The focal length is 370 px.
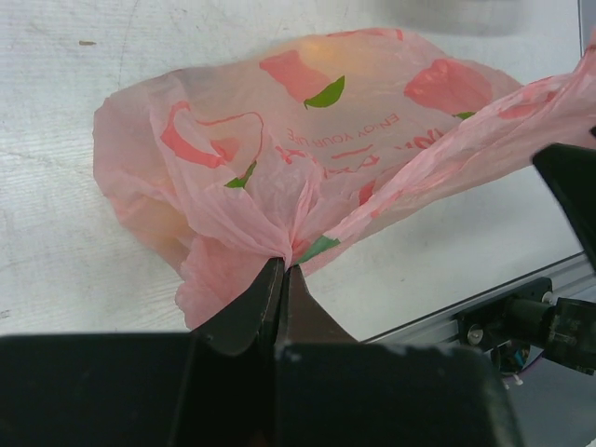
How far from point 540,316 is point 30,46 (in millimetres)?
622

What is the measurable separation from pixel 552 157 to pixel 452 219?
0.322m

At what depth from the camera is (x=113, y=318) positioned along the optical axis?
1.059ft

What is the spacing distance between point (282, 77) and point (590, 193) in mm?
286

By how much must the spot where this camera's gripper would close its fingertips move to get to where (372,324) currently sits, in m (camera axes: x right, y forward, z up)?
(0.098, 0.294, -0.100)

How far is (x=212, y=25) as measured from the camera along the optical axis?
0.344 metres

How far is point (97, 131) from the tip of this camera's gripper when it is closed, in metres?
0.248

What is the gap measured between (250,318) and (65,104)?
0.304 metres

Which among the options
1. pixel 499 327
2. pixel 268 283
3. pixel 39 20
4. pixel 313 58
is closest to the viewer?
pixel 268 283

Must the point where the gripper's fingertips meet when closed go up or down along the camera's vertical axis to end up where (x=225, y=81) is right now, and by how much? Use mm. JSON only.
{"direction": "up", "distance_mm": 156}

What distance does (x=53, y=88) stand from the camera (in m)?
0.295

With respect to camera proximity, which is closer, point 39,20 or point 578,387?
point 39,20

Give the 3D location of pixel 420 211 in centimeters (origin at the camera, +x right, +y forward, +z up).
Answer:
(15.8, 46.3, 2.0)

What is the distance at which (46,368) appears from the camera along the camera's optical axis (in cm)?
3.1

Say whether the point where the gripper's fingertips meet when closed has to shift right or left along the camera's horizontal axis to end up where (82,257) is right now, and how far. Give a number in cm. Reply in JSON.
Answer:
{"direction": "left", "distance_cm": 17.8}

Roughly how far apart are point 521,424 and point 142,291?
0.608m

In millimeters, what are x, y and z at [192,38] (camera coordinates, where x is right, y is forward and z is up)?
(-96, 337, 176)

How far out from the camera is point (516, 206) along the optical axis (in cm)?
53.9

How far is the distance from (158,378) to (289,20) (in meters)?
0.413

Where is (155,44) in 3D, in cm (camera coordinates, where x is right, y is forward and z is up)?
(-12.5, 32.5, 16.4)

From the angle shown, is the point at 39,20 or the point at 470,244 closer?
the point at 39,20

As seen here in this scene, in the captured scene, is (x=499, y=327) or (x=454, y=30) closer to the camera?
(x=454, y=30)

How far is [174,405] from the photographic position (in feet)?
0.104

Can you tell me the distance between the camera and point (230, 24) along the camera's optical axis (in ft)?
1.151

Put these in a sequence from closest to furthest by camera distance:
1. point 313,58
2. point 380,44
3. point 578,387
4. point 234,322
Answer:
point 234,322 → point 313,58 → point 380,44 → point 578,387

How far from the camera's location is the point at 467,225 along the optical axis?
500 millimetres

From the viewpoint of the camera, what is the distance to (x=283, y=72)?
1.213ft
